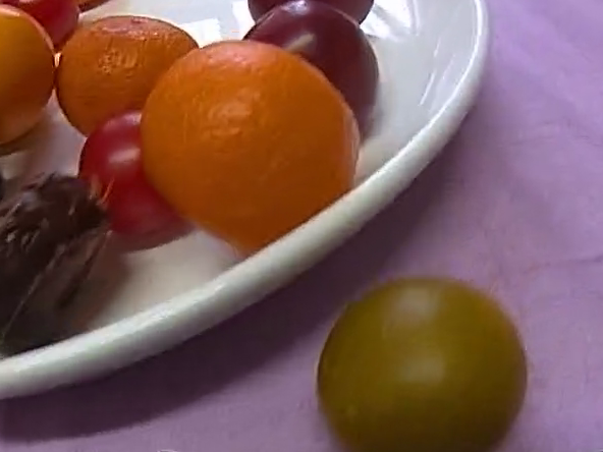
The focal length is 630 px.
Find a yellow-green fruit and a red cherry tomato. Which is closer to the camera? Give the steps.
Yellow-green fruit: at (420, 375), depth ≈ 10.3 cm
Red cherry tomato: at (142, 219), depth ≈ 13.6 cm
Depths: 10.3 < 13.6
Closer to the camera: yellow-green fruit
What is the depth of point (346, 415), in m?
0.107
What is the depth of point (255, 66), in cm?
11.1
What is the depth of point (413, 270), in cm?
15.2
